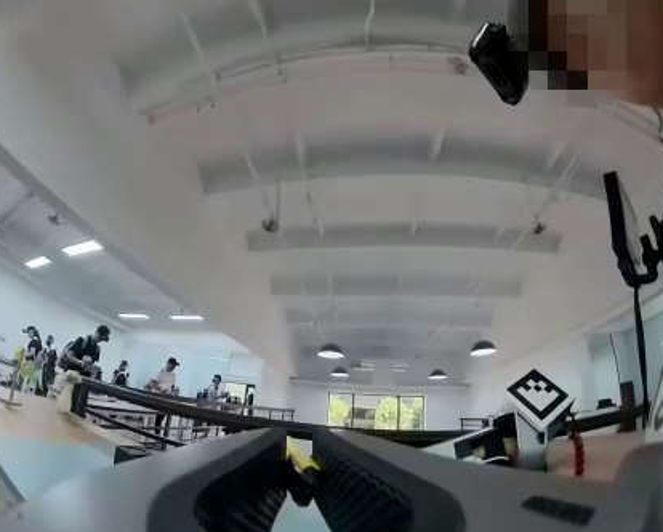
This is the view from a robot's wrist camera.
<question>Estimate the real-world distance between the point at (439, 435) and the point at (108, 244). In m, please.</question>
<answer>2.795</answer>
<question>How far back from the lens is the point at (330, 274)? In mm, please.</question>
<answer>4896</answer>
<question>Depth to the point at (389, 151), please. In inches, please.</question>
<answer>107.9</answer>
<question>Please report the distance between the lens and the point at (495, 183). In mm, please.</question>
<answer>2917</answer>
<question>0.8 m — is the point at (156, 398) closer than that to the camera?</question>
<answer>No</answer>
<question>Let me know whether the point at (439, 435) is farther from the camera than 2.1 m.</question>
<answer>No</answer>
